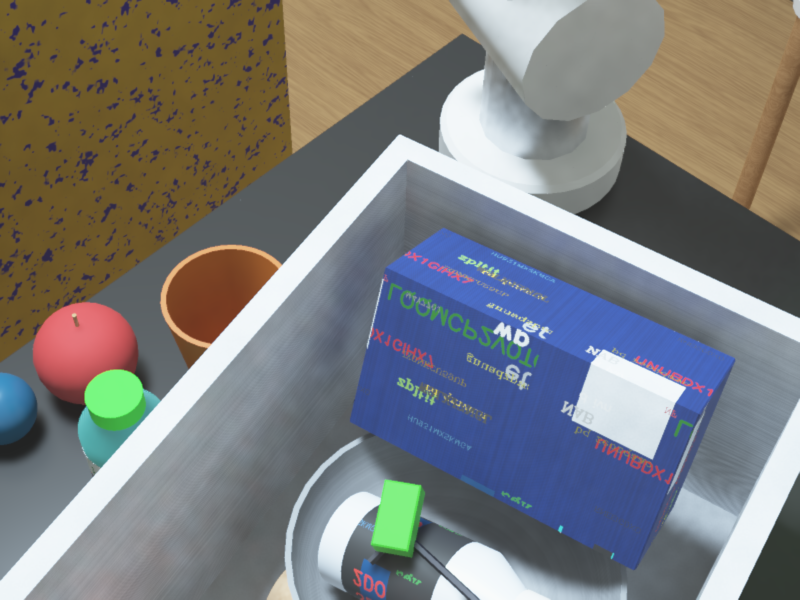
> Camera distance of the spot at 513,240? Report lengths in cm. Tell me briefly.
Around 64.8 centimeters.
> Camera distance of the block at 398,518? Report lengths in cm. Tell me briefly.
Around 57.1 centimeters.
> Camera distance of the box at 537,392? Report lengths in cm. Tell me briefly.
Around 58.2 centimeters.
